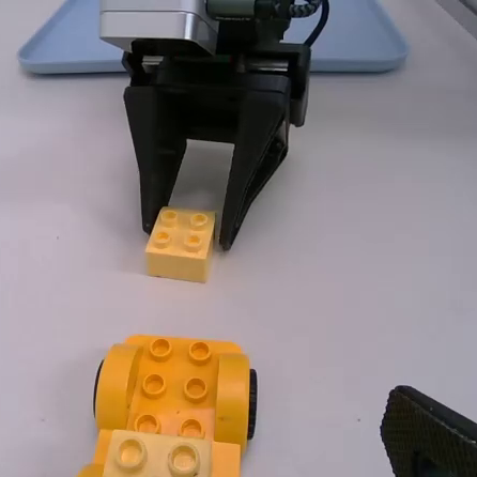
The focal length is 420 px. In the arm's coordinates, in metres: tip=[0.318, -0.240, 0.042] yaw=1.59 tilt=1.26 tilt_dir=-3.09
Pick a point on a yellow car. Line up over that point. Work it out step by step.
Yellow car: at (183, 386)
Going straight down, the gripper lands at: (197, 475)
Gap right in the picture ≈ -0.005 m
Gap up in the picture ≈ 0.036 m
Picture right, in the arm's axes = (cos(yaw), sin(yaw)) = (cos(1.59), sin(1.59)) = (-0.019, 1.000)
Picture up, in the arm's axes = (-sin(yaw), cos(yaw)) = (-1.000, -0.019)
Move = gap right · picture right + gap up · picture up = -0.005 · (-0.019, 1.000) + 0.036 · (-1.000, -0.019) = (-0.036, -0.006) m
Target = tip + move = (0.318, -0.240) + (-0.036, -0.006) = (0.282, -0.246) m
Distance to move = √((-0.036)² + (-0.006)²) = 0.036 m
Lined up before the move (within 0.02 m)? 0.036 ≥ 0.02, so no
